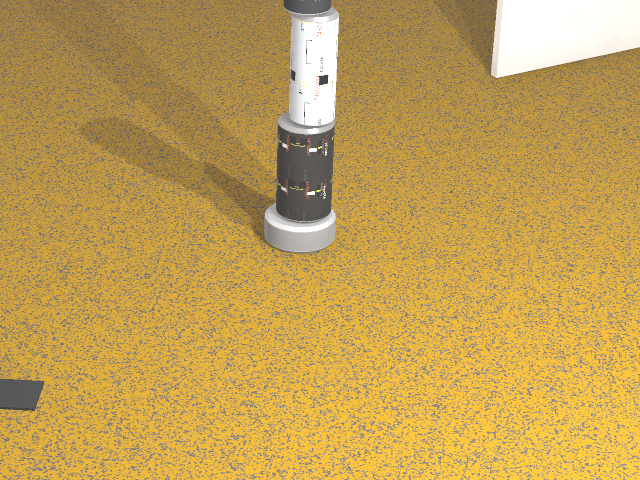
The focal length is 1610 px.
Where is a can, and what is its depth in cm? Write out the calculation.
Position in the image: (298, 232)
Endpoints: (264, 226), (334, 233)
Apparent span = √((334 − 264)² + (233 − 226)²) = 70 px
Actual span ≈ 8.3 cm
Depth = focal length × actual span ÷ apparent span = 1610 × 8.3 ÷ 70 = 190.9 cm
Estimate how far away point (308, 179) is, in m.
1.864
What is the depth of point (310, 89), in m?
1.814
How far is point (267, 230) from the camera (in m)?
1.911
